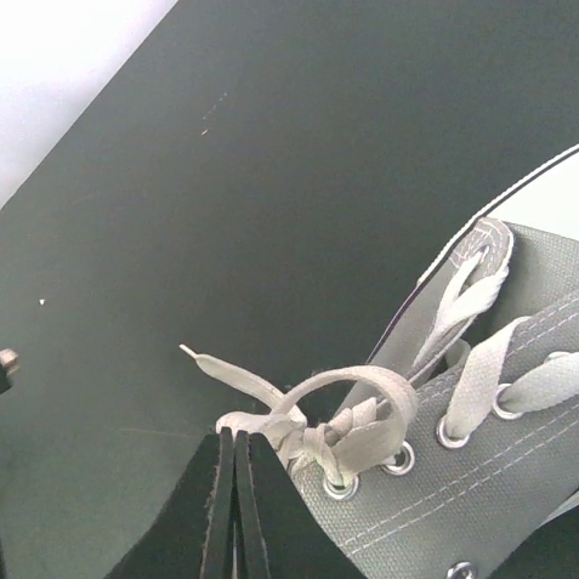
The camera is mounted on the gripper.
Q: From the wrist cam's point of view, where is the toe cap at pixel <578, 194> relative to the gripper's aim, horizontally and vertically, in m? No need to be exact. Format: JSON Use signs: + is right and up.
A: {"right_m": 0.11, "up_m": 0.03}
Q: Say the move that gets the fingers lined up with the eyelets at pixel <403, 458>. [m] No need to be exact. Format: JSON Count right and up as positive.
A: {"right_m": 0.05, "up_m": -0.02}
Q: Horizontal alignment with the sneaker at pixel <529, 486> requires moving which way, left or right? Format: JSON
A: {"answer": "right"}
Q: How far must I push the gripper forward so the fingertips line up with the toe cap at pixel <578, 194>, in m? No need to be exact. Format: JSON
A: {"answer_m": 0.08}
